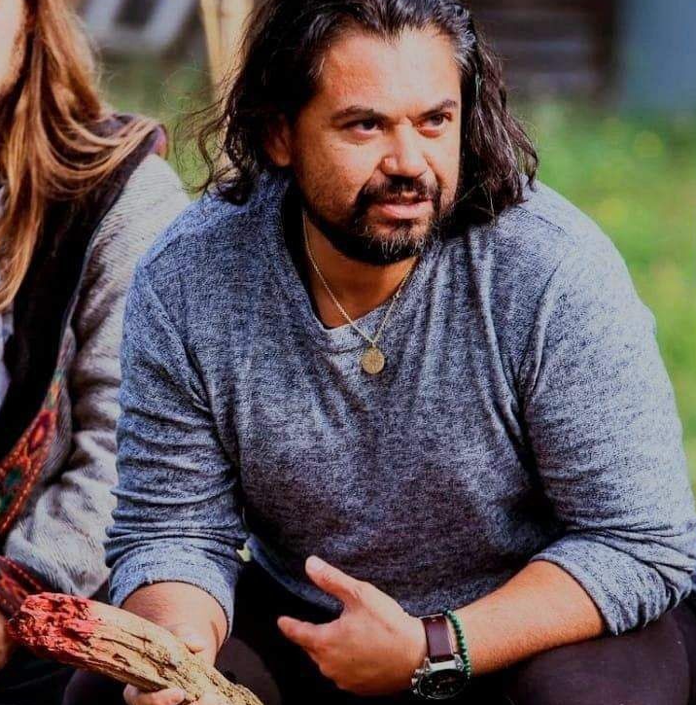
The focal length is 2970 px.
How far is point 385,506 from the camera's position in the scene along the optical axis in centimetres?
498

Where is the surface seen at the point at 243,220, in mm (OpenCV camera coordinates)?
(-183, -232, 5214)

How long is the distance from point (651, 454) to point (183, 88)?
10874 mm

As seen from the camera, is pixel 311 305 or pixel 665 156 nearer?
pixel 311 305

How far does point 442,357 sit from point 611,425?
33 cm

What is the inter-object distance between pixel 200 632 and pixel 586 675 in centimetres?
66

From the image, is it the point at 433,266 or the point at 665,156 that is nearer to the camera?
the point at 433,266

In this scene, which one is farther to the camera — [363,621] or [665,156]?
[665,156]

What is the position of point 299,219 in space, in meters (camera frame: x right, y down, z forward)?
(-0.08, -0.24, 5.25)

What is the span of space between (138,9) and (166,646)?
13.5 meters

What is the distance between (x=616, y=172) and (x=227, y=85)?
8836 mm

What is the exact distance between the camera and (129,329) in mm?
5210

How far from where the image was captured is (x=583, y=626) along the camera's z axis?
4656 millimetres

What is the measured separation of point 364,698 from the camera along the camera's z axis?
5089 millimetres

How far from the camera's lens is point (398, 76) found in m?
4.68

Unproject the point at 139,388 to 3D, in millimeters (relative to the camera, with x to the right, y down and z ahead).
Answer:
(-362, 62, 5155)

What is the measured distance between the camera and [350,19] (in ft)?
15.7

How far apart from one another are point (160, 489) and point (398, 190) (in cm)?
76

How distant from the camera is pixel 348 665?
15.2ft

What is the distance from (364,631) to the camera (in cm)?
459

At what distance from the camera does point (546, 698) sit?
4505 millimetres
